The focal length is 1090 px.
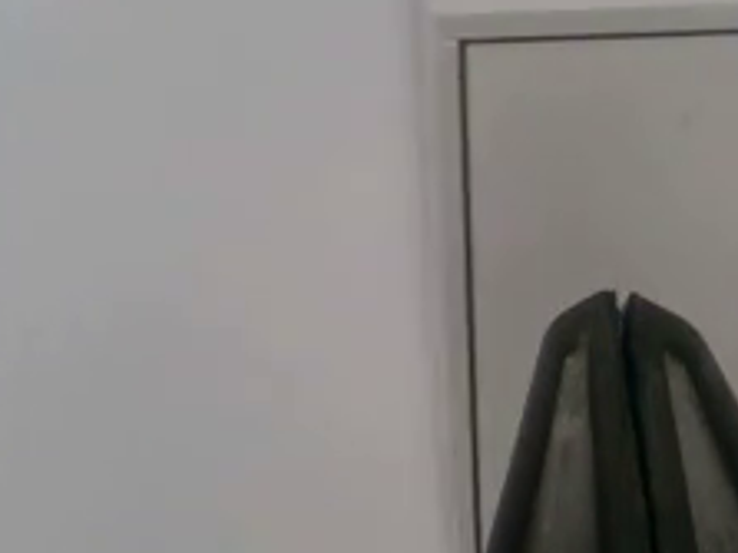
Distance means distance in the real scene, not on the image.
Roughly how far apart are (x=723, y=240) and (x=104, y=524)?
70.9 cm

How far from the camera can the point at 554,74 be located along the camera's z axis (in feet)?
1.425

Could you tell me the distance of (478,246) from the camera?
0.482 m

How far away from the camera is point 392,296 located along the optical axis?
86.4 centimetres

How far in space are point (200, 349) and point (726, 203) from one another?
520 millimetres

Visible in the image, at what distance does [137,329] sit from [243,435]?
5.45 inches

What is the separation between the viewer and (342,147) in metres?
0.788

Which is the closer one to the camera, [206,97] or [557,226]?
[557,226]

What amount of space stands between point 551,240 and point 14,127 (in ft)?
1.447

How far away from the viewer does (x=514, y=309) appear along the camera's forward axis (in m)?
0.504

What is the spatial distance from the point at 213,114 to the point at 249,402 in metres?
0.266

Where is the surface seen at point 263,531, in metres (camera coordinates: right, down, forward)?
(-0.097, 0.241, 1.026)

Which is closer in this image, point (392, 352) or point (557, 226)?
point (557, 226)

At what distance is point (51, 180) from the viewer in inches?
31.68

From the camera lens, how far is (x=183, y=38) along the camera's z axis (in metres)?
0.742

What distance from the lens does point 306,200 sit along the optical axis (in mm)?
813

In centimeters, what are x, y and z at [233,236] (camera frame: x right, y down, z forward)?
(-9.6, -2.8, 83.0)

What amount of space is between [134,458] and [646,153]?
63.7 cm

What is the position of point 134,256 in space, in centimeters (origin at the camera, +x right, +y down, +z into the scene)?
(-17.0, -1.3, 84.2)

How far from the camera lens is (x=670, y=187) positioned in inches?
18.42
